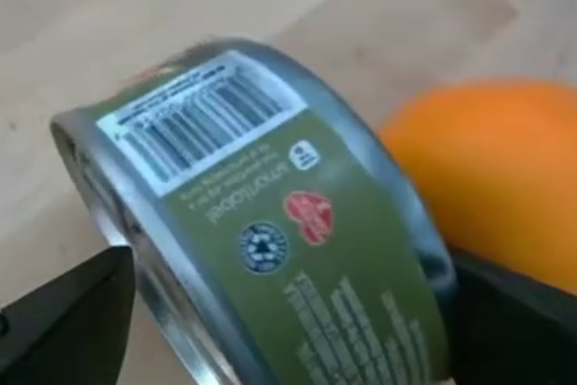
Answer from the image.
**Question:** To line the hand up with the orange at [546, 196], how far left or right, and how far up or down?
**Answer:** The in-plane displacement between the gripper axis and the orange at [546, 196] amounts to 2.2 inches right and 0.5 inches up.

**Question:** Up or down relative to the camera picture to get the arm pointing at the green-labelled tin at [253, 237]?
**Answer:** To point straight at the green-labelled tin at [253, 237], the robot's hand shifts in its camera picture up.

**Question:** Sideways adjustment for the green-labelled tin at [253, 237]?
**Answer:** Seen from the wrist camera, the green-labelled tin at [253, 237] is offset from the fingertips by 0.2 inches left.

